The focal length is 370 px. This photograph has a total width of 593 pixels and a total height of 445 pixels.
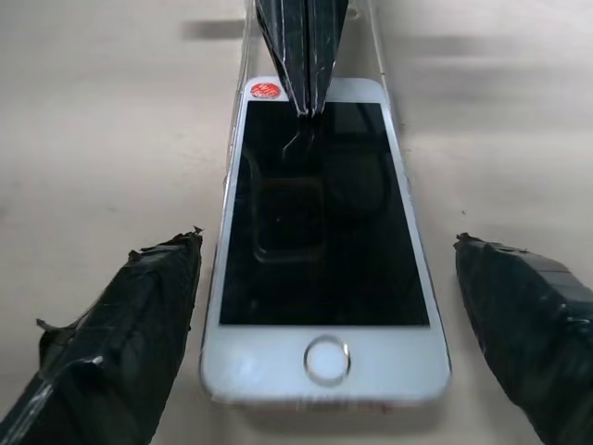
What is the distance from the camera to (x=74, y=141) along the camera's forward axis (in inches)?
5.12

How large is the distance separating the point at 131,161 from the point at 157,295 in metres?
0.074

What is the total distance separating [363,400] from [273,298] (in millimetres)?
30

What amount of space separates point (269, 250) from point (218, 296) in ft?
0.057

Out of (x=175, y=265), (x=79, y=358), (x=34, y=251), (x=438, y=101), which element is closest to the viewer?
(x=79, y=358)

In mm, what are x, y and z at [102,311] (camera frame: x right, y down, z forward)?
(-32, 15, 61)

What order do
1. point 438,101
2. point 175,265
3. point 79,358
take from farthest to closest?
1. point 438,101
2. point 175,265
3. point 79,358

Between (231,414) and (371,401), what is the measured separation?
0.036 metres

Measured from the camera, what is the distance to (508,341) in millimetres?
73

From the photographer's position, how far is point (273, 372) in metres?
0.079

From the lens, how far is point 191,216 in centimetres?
11.8

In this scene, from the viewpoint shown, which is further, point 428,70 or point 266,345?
point 428,70

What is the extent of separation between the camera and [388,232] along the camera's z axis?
10.0cm

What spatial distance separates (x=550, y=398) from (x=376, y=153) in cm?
7.7

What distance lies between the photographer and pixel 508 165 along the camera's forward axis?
0.428ft

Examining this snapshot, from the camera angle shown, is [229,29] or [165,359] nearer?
[165,359]

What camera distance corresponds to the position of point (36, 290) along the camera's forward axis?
0.343 ft

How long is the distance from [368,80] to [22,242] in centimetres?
12.9

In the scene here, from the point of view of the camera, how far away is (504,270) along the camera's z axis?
0.247 feet

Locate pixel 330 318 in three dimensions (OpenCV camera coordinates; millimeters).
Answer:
(9, 23, 86)

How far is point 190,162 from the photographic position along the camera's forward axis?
0.419 feet

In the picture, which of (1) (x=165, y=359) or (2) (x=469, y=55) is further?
(2) (x=469, y=55)

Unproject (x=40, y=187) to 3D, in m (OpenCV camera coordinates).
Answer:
(-0.084, -0.012, 0.120)
